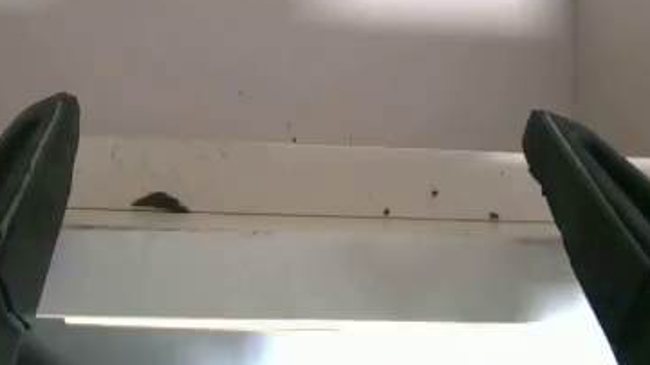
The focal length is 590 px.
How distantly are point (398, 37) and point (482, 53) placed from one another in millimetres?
44

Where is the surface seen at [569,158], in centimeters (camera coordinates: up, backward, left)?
(0.5, -11.8, -4.6)

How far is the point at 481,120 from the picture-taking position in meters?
0.296

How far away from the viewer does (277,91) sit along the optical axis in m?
0.281

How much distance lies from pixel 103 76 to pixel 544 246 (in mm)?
214

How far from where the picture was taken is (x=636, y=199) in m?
0.106

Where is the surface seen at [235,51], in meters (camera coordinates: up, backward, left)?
(0.063, -0.279, 0.044)

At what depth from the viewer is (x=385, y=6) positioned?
294 millimetres

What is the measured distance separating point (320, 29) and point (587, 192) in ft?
0.648

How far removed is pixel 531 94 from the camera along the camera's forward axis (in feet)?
0.985

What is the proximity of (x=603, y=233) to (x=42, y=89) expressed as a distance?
247mm

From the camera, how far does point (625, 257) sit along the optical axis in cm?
10.1

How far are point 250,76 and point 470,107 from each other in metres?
0.109

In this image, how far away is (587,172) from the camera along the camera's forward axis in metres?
0.114

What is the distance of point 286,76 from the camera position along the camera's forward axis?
28.3cm

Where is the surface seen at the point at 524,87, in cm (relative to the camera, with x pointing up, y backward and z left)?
(4.7, -30.0, -9.8)

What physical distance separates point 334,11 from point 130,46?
10.1 cm

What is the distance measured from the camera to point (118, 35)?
269 millimetres
